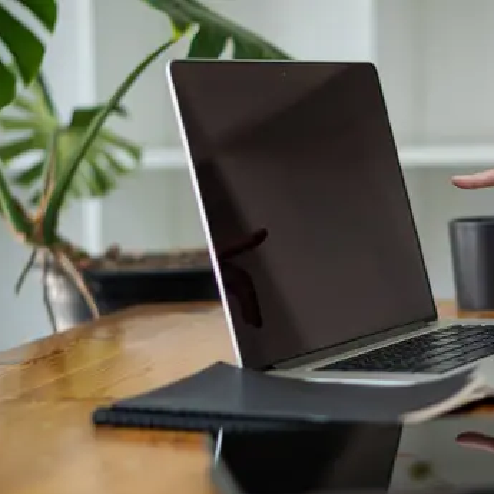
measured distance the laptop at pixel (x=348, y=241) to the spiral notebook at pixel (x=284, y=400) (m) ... 0.3
